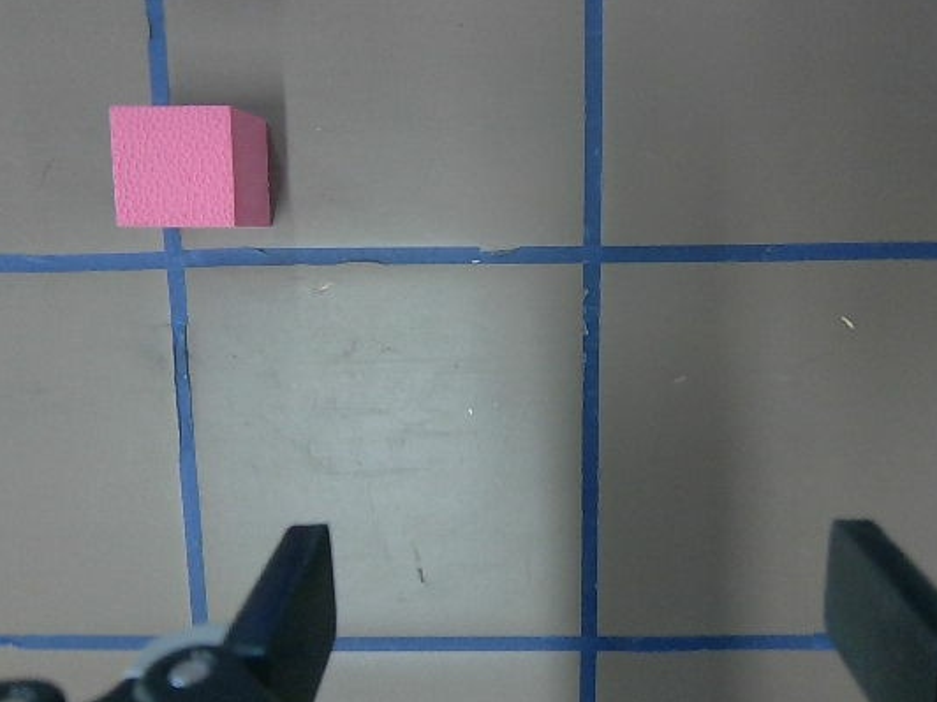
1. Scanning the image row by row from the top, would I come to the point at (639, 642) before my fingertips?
no
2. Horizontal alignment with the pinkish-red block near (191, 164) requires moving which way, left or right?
left
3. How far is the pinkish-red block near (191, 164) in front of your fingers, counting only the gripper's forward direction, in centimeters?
approximately 26.5 centimeters
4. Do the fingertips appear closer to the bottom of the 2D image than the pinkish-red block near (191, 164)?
yes
